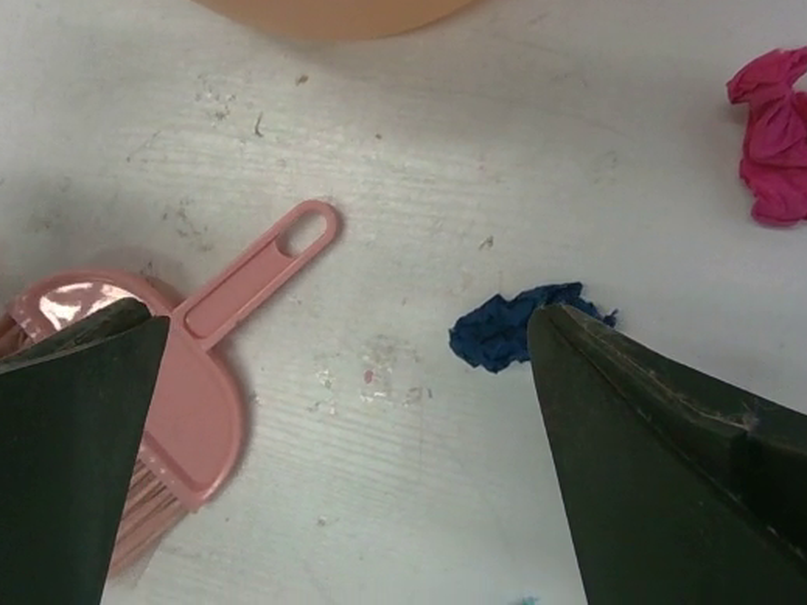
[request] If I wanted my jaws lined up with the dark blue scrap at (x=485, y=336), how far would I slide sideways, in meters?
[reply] Should be 0.054 m to the right.
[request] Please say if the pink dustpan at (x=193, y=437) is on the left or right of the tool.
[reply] My answer: left.
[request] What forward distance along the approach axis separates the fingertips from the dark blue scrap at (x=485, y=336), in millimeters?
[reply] About 55 mm along the axis.
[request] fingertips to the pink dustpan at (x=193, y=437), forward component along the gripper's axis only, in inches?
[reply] 1.6 in in the pointing direction.
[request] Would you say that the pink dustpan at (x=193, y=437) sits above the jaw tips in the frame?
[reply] No.
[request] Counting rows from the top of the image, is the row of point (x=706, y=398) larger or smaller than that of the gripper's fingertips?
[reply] The row number is larger for point (x=706, y=398).
